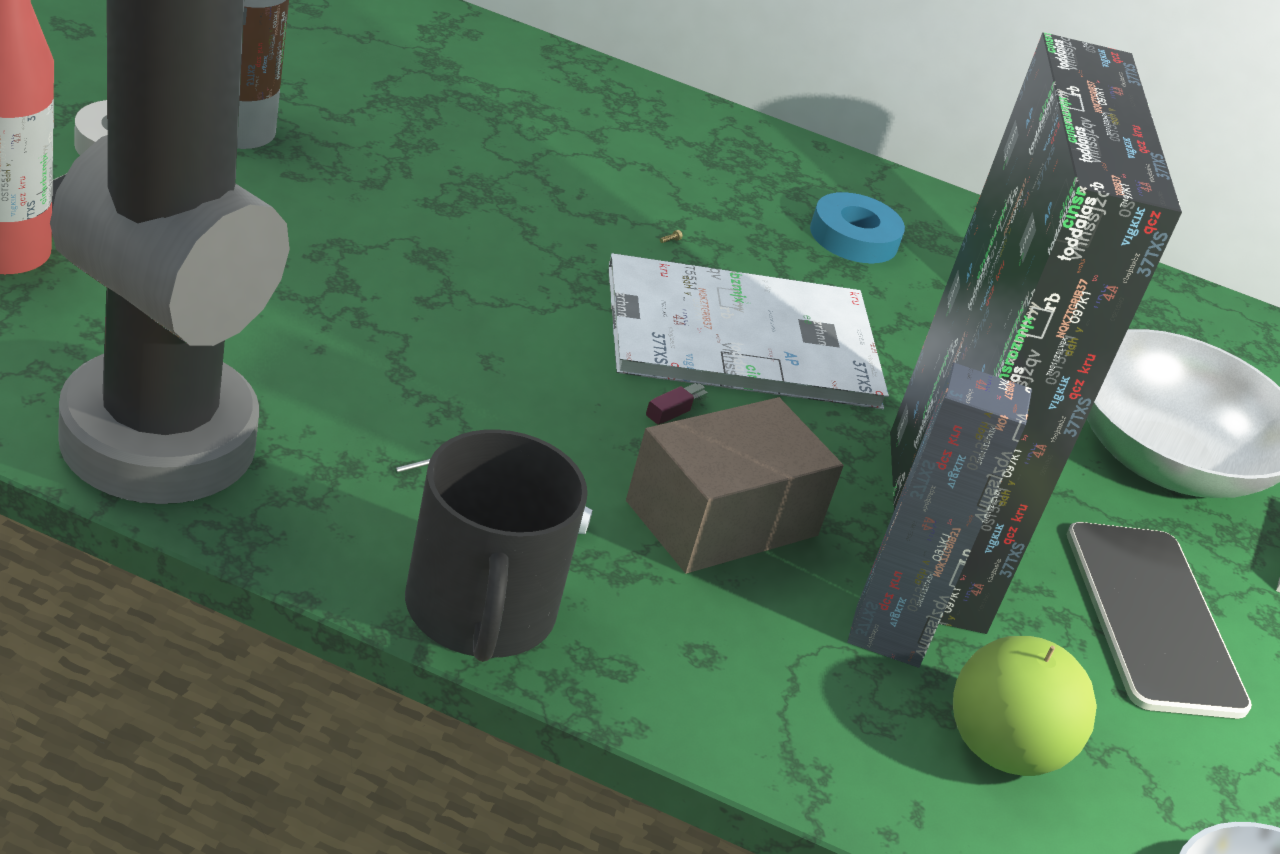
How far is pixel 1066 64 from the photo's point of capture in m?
1.016

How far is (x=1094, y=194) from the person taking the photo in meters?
0.903

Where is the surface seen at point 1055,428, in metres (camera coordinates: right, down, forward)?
(0.228, 0.001, 0.992)

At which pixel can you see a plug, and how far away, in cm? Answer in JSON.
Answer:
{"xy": [675, 403], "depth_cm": 118.1}

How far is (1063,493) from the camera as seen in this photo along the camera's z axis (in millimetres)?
1217

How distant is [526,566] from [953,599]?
277mm

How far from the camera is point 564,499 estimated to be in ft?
3.278

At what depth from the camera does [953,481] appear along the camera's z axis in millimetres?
972

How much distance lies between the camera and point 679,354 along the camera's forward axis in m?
1.228

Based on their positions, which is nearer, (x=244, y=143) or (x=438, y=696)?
(x=438, y=696)

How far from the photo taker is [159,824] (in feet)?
5.728

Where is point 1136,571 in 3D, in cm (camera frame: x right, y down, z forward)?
(31.7, 9.2, 115.4)

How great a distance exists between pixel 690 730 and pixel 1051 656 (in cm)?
19.9

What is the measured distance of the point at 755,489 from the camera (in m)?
1.056

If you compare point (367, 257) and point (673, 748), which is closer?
point (673, 748)

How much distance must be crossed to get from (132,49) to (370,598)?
32.1 centimetres

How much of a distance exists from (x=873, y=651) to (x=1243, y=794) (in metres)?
0.223
